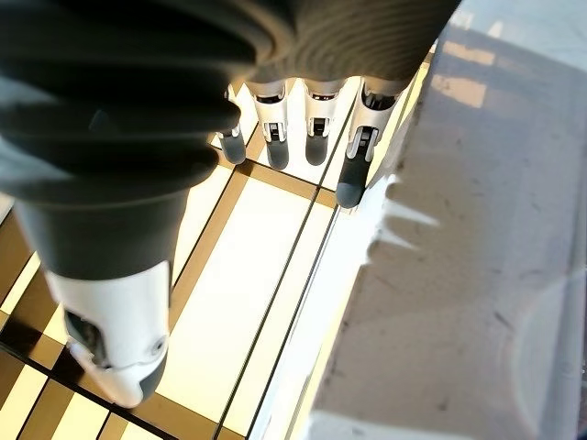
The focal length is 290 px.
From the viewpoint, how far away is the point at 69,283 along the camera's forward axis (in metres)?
0.061

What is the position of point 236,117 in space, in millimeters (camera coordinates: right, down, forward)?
(-9, -25, 61)

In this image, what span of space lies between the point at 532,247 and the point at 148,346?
10.4 centimetres

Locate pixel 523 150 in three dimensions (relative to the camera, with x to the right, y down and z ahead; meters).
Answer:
(0.070, -0.024, 0.084)

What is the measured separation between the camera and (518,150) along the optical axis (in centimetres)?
8.4

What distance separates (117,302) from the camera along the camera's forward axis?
0.213 feet

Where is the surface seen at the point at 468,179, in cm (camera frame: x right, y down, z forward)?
(5.4, -1.6, 8.4)

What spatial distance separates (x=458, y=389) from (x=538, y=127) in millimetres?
77

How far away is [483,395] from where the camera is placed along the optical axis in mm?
70

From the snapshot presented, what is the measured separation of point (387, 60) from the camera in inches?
2.84

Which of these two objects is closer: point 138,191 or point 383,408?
point 138,191

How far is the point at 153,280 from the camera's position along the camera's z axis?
0.067 m

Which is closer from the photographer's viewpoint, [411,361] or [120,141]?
[120,141]

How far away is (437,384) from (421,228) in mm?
40

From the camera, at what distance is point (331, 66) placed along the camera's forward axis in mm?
74

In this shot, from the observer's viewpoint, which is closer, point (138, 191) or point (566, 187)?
point (138, 191)

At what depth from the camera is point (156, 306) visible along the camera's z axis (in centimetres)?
7.1

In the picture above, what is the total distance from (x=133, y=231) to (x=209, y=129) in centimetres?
2.5

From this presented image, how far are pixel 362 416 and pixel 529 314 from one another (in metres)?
0.049

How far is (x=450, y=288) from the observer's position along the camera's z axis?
7.7 cm

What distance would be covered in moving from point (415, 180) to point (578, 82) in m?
0.059
